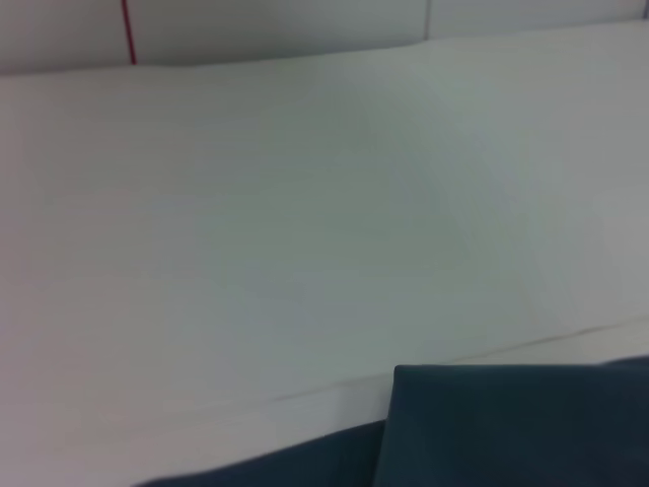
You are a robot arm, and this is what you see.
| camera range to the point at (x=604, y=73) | 74 centimetres |
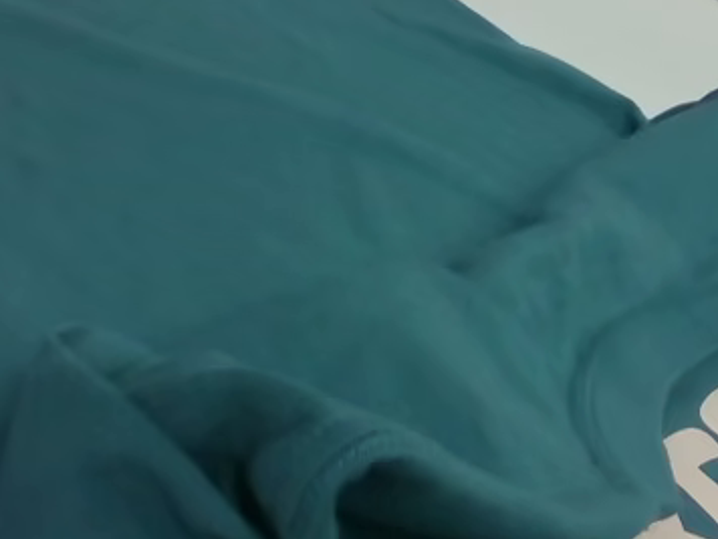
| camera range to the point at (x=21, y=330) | 31 centimetres |
